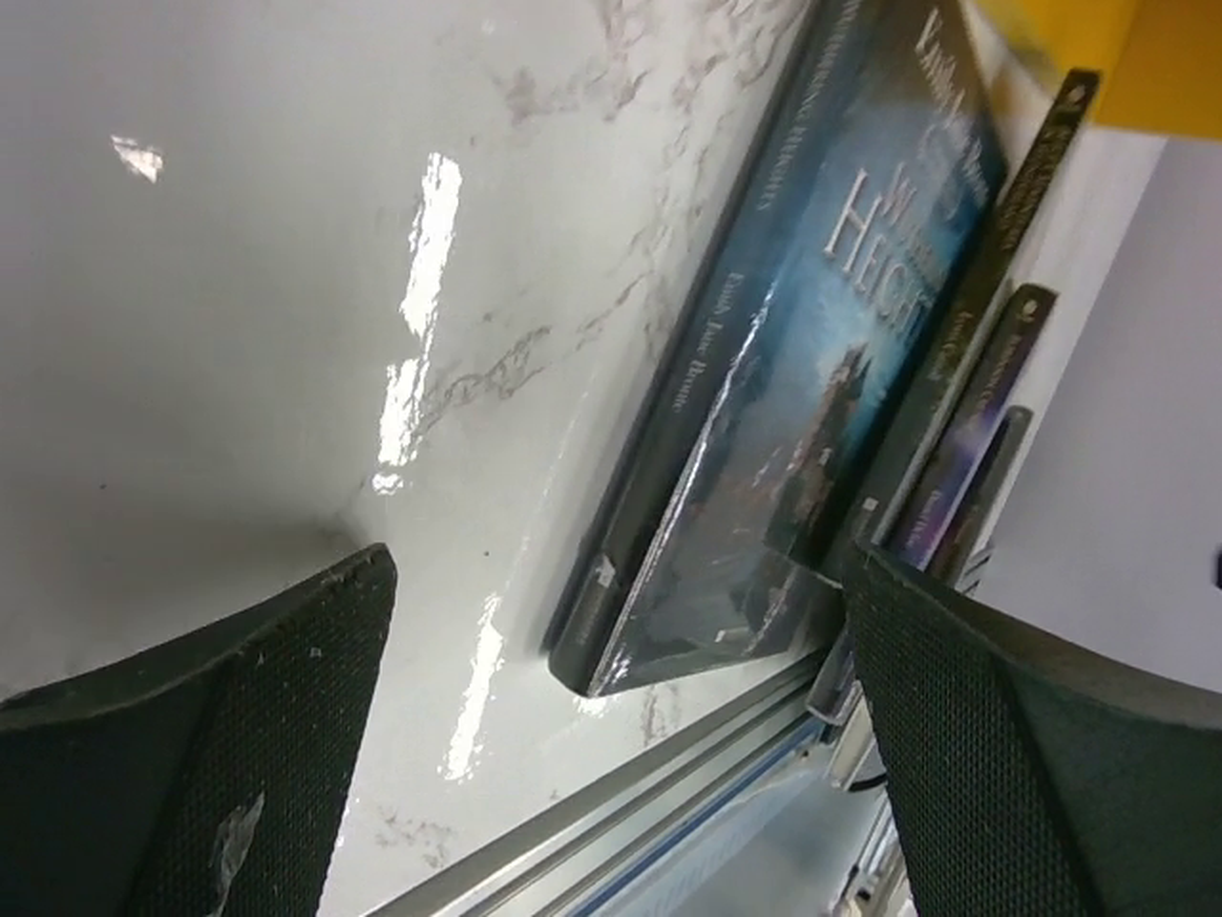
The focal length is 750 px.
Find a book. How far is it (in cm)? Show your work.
Location: (892, 201)
Edges: (658, 679), (967, 37)
Size in the image = sqrt((967 - 658)**2 + (679 - 37)**2) = 712 px
Physical size ~ 21.1 cm
Depth = focal length * physical size / size in the image = 750 * 21.1 / 712 = 22.2 cm
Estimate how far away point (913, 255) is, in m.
0.249
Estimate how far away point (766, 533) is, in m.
0.247
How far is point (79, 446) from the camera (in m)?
0.104
